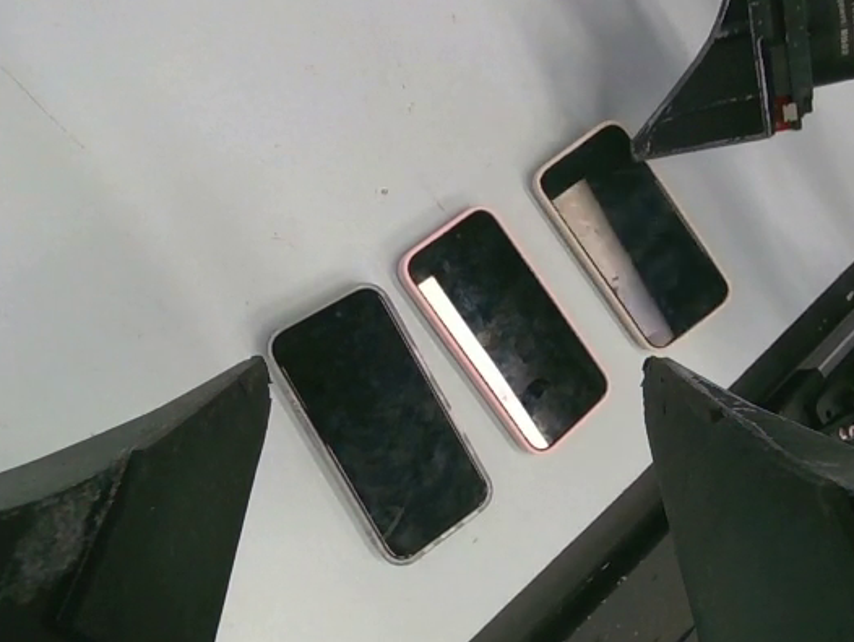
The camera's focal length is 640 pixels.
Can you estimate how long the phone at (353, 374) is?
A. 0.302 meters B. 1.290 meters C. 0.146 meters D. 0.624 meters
C.
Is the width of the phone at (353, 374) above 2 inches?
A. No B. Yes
B.
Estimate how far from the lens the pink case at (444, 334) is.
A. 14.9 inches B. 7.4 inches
A.
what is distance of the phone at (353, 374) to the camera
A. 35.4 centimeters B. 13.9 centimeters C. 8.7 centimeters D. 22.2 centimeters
A.
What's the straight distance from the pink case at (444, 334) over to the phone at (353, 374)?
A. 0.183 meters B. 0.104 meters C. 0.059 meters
C.
